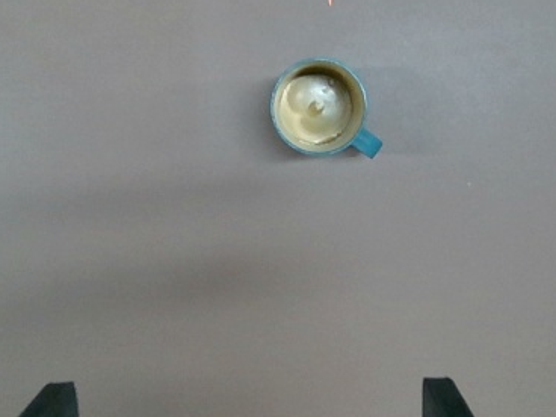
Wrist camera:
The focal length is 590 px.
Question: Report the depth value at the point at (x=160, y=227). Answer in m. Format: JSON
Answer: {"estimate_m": 0.606}

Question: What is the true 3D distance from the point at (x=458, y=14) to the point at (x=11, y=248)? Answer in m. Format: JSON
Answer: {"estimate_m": 0.515}

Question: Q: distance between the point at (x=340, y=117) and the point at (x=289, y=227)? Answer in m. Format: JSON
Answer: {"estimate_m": 0.123}

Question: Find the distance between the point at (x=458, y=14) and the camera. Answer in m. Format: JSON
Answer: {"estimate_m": 0.559}

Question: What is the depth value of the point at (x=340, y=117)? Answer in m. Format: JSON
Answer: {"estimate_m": 0.574}

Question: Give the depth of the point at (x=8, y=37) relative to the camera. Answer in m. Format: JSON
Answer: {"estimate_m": 0.586}

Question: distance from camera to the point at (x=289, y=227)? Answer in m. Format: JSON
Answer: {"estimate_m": 0.599}

